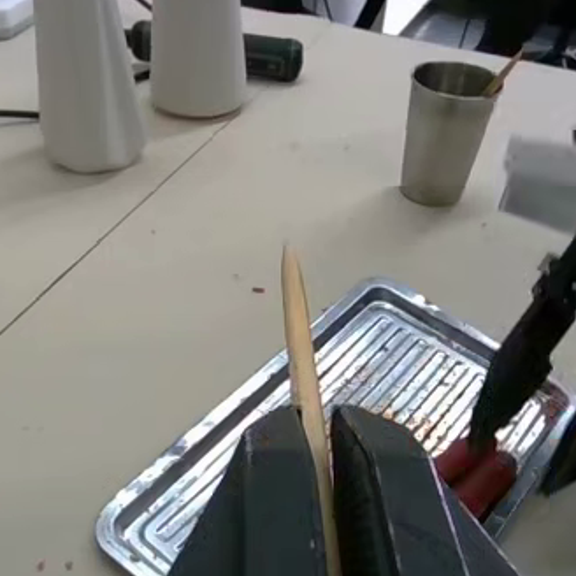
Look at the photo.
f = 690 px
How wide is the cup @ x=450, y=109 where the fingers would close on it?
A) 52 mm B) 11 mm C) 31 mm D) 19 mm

A)

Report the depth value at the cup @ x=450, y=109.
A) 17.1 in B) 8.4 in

A)

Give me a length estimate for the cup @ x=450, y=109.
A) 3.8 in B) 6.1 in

A)

